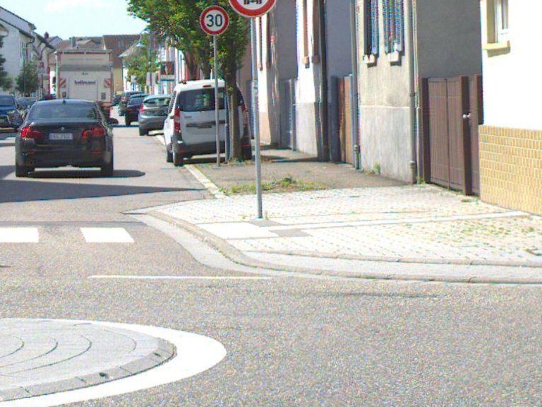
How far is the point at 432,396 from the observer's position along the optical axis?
11365mm

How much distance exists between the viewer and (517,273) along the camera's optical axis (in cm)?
1968

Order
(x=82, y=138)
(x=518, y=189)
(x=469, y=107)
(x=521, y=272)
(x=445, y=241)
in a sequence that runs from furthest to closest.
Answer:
(x=82, y=138)
(x=469, y=107)
(x=518, y=189)
(x=445, y=241)
(x=521, y=272)

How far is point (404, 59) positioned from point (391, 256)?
18987 mm

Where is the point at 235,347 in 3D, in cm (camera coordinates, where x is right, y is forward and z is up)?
(-20, 1329, -79)

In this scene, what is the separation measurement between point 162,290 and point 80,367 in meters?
5.86

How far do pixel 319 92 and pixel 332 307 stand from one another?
130 ft

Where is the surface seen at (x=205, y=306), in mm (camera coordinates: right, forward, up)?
(-447, 16608, -699)

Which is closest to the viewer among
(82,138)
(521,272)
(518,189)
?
(521,272)

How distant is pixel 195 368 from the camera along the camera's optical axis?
12329 mm

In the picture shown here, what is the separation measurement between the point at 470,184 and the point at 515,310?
18.5 m

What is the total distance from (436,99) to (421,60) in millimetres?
1813

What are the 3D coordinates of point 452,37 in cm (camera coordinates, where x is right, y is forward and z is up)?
(267, 3579, 243)

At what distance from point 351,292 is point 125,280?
234cm

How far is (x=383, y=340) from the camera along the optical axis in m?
13.7

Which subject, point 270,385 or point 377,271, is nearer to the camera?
point 270,385

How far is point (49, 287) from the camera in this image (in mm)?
18325

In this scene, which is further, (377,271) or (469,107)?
(469,107)

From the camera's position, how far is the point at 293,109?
63.6m

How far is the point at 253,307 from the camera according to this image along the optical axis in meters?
16.6

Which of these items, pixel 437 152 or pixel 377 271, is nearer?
pixel 377 271

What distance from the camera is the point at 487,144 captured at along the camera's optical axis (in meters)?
31.8

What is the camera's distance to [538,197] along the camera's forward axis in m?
27.6
